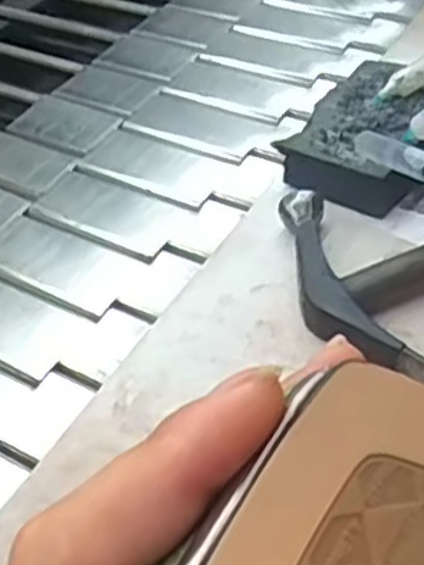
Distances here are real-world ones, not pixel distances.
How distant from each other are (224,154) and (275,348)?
0.271 m

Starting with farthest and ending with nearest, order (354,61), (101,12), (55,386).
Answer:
1. (101,12)
2. (354,61)
3. (55,386)

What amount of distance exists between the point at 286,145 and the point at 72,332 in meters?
0.190

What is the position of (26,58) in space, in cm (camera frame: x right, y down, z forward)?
(-19.5, -23.6, 86.3)

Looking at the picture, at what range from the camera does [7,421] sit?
511 mm

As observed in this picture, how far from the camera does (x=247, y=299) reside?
483 millimetres

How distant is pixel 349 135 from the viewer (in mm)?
535

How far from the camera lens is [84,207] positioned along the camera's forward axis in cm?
65.4

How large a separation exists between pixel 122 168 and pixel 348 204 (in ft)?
0.750

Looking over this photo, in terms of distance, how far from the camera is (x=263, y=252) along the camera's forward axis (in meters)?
0.517

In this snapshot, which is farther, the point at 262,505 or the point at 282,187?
the point at 282,187

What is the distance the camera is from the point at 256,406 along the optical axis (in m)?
0.138

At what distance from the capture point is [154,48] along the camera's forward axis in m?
0.825

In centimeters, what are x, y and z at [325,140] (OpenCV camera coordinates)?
(7.4, -9.3, 53.5)

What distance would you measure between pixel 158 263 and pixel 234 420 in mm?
464

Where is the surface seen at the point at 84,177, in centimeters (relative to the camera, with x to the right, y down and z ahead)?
(-10.5, -8.7, 67.6)

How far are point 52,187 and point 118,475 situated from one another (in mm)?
560

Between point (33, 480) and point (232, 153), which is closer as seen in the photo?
point (33, 480)

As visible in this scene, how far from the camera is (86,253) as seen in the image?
24.29 inches

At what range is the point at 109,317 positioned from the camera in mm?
563

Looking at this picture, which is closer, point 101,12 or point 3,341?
point 3,341

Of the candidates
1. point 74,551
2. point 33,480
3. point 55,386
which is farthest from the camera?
point 55,386

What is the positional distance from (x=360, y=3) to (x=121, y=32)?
25.0 centimetres
